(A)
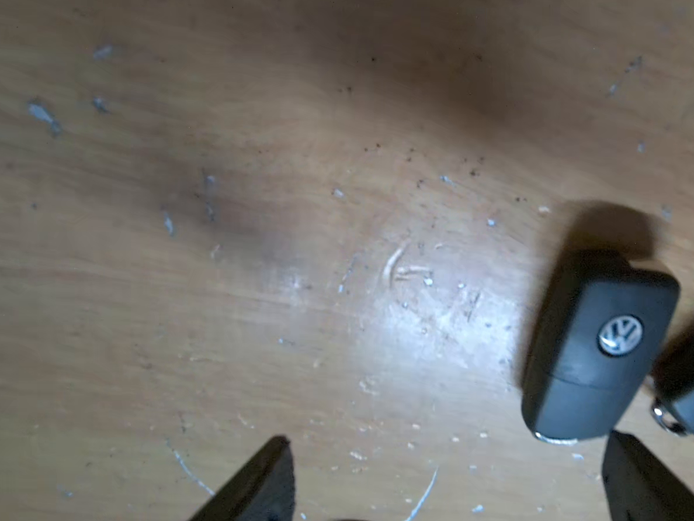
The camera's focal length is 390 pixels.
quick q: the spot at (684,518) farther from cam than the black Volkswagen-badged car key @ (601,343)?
No.

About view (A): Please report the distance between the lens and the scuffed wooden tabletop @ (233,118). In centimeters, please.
10.4 centimeters.

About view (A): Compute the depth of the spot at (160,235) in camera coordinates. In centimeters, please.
12.3 centimeters.

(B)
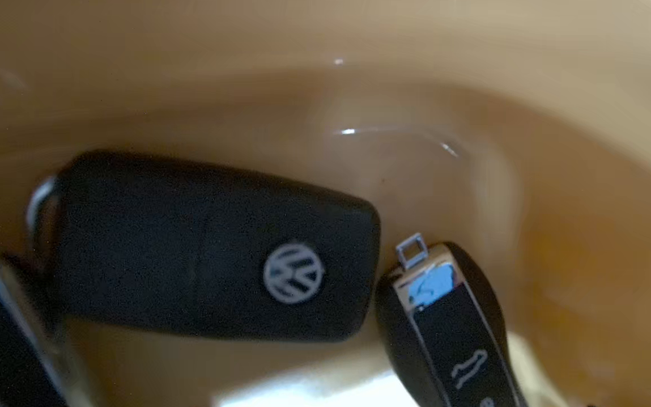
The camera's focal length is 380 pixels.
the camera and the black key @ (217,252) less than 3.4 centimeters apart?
No.

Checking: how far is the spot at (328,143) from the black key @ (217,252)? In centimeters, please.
3.8 centimeters.

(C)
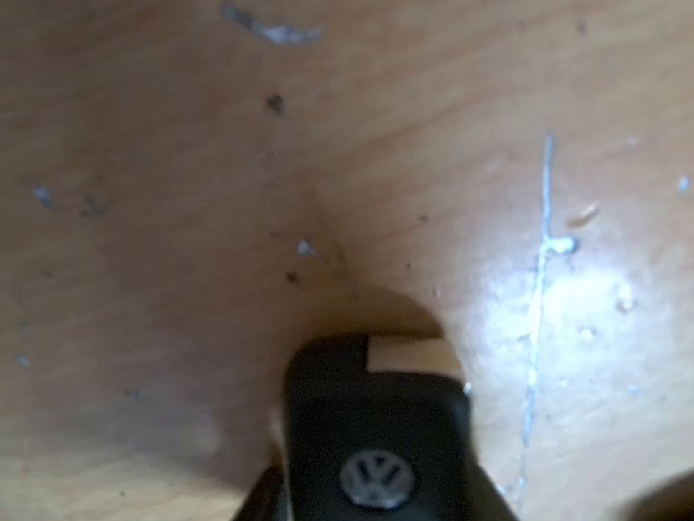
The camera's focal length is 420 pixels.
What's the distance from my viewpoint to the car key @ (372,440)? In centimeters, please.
7.1 centimeters.

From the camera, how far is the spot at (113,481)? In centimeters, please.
9.5 centimeters.

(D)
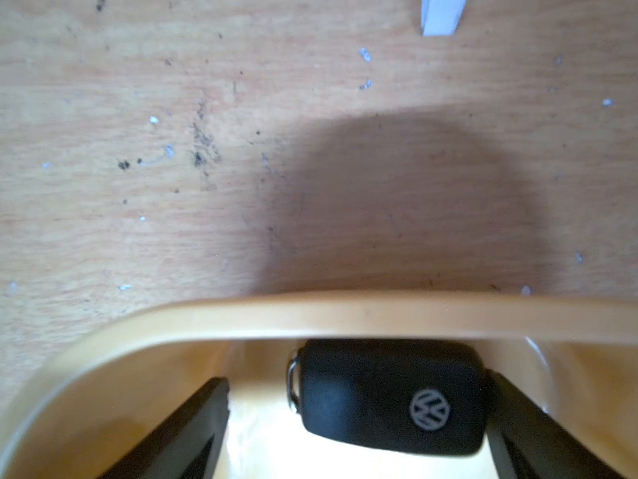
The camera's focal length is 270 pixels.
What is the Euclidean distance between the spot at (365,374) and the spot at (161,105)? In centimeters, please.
13.1 centimeters.

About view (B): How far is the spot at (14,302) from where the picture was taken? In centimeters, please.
8.5 centimeters.

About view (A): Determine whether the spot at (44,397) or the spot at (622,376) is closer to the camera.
The spot at (622,376).

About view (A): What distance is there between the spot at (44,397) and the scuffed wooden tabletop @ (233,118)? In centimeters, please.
11.3 centimeters.

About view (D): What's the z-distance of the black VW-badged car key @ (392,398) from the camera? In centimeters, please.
8.2 centimeters.

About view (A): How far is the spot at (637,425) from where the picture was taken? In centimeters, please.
13.5 centimeters.

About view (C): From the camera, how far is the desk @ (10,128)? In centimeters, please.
6.2 centimeters.

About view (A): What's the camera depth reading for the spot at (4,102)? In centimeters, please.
11.1 centimeters.

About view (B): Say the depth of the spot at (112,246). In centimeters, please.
8.6 centimeters.

